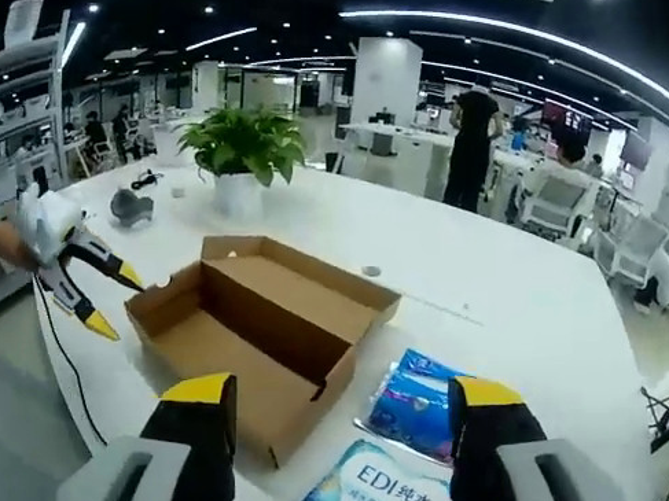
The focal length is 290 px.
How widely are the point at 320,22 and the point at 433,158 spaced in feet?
11.00

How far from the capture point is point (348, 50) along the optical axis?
5.00 meters

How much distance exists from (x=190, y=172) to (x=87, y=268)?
78.4cm

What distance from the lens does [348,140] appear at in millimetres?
4622

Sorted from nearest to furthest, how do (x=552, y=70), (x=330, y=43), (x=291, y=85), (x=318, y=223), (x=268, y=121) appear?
(x=268, y=121) → (x=318, y=223) → (x=552, y=70) → (x=330, y=43) → (x=291, y=85)

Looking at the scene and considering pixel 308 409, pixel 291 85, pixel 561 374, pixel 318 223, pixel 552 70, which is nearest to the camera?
pixel 308 409

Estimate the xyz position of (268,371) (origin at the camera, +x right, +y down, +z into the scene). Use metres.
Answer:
(-0.091, 0.167, 0.368)

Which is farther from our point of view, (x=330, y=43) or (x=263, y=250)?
(x=330, y=43)

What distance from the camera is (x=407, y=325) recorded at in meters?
0.47

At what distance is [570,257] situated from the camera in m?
0.76

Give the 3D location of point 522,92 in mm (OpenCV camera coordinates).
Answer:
(4036, -3391, 4546)

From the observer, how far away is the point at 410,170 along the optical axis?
3.14 meters

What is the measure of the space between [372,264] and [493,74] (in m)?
6.45

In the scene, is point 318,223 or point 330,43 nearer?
point 318,223

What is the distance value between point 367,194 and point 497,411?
1.00 metres

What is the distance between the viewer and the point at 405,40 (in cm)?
422.3

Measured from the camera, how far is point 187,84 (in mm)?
5257

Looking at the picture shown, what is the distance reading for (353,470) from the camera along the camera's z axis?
213 mm

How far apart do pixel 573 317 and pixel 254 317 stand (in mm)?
680

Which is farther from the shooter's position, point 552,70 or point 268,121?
point 552,70

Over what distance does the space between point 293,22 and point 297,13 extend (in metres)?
0.45

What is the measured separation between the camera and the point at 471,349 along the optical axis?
42.5 cm

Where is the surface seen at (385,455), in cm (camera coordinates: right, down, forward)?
(5.0, 20.3, 23.2)
